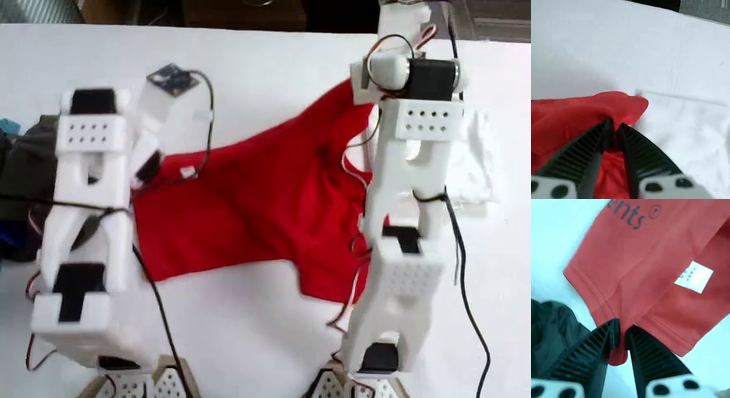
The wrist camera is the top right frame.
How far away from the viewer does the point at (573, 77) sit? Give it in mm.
296 millimeters.

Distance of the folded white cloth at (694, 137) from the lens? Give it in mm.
292 millimeters.

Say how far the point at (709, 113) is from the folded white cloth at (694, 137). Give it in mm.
48 millimeters.

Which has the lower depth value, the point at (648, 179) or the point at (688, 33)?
The point at (648, 179).

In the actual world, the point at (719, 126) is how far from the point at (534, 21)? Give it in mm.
346 millimeters.

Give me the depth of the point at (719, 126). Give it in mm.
302 millimeters.

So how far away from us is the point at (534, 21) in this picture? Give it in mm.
304 millimeters.

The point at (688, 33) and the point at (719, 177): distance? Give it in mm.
241 millimeters.

